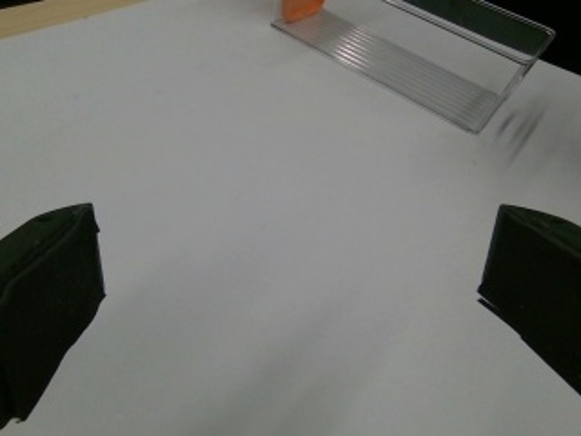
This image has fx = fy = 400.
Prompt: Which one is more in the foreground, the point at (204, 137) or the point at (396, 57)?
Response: The point at (204, 137)

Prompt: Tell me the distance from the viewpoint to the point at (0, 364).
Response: 58 millimeters

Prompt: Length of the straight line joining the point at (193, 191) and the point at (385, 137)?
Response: 178 millimeters

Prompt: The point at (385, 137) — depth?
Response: 347 millimeters

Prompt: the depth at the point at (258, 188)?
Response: 277 millimeters

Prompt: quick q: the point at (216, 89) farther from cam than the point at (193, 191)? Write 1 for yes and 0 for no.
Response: 1

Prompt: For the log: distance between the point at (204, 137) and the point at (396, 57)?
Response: 262 millimeters

